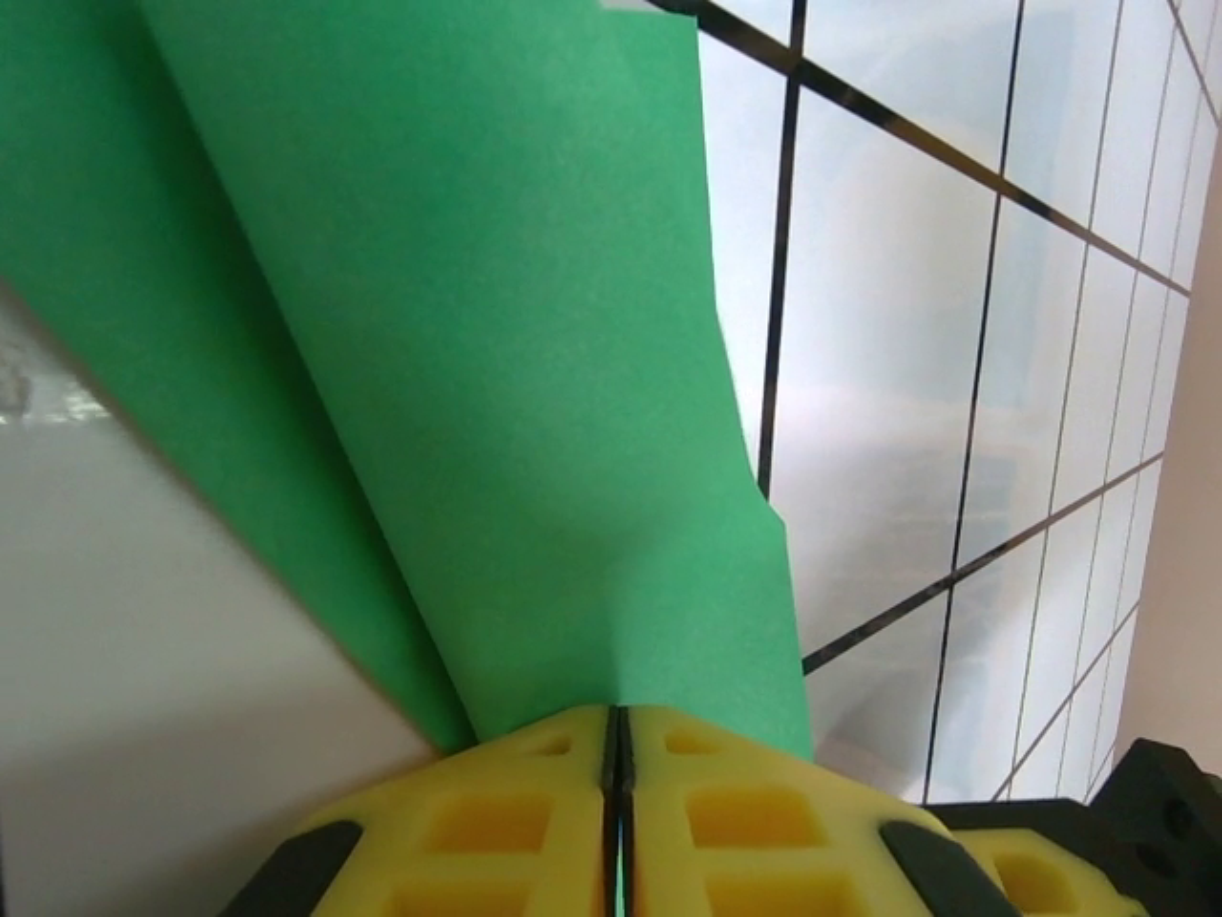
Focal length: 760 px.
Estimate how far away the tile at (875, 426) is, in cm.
14.9
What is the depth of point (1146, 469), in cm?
43.5
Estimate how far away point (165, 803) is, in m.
0.06
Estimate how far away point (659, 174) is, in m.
0.09
